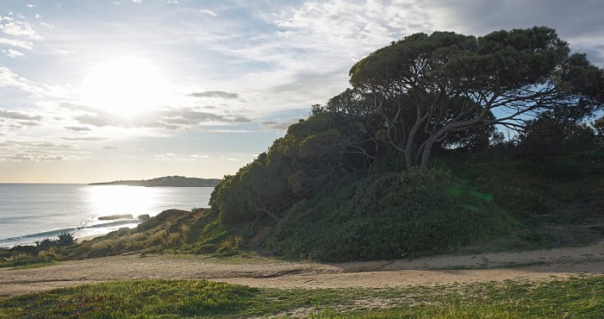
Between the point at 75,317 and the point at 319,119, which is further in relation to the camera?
the point at 319,119

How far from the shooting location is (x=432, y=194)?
1805 centimetres

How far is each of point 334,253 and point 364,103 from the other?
1290 cm

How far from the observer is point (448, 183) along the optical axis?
1903cm

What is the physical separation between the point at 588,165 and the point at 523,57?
8547 mm

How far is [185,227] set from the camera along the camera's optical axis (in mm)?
32296

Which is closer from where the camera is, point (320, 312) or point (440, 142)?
point (320, 312)

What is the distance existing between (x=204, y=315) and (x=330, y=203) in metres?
13.8

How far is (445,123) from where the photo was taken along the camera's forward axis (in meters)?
25.5

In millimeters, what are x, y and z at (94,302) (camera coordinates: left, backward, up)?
(5312, -10609, -3647)

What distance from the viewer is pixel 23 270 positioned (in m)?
20.5

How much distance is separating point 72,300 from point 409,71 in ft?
63.0

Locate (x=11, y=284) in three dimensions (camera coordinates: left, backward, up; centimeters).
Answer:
(1173, -1673, -506)

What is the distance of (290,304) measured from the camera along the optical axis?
9.37 metres

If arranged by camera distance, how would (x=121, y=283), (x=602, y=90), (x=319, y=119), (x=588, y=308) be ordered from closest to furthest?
(x=588, y=308) < (x=121, y=283) < (x=602, y=90) < (x=319, y=119)

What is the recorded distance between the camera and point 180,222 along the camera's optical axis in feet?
118

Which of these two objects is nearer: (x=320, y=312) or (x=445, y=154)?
(x=320, y=312)

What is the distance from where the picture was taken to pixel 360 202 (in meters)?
20.1

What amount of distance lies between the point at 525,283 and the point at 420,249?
224 inches

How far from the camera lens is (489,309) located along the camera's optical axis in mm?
7236

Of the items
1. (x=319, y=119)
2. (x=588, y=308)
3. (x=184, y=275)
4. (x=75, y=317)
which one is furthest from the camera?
(x=319, y=119)

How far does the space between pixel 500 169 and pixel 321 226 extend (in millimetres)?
11260

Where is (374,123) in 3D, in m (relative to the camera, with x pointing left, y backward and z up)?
(-4.76, -27.08, 2.35)
